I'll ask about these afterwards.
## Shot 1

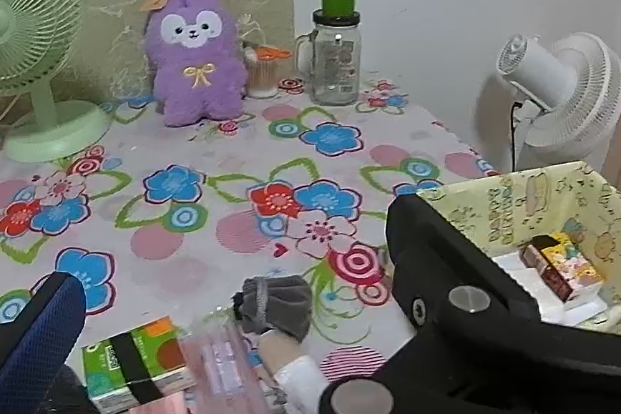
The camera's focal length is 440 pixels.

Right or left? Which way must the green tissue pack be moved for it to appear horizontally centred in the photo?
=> right
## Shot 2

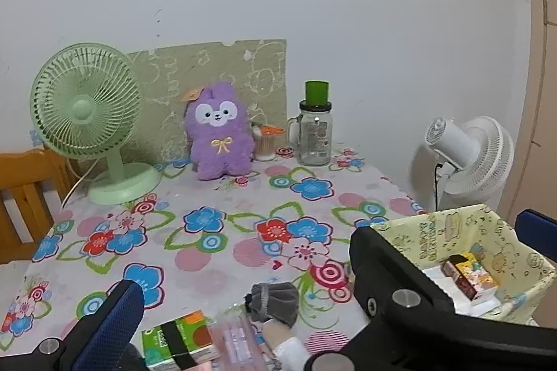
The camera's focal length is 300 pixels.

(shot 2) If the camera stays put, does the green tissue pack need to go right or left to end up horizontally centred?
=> right
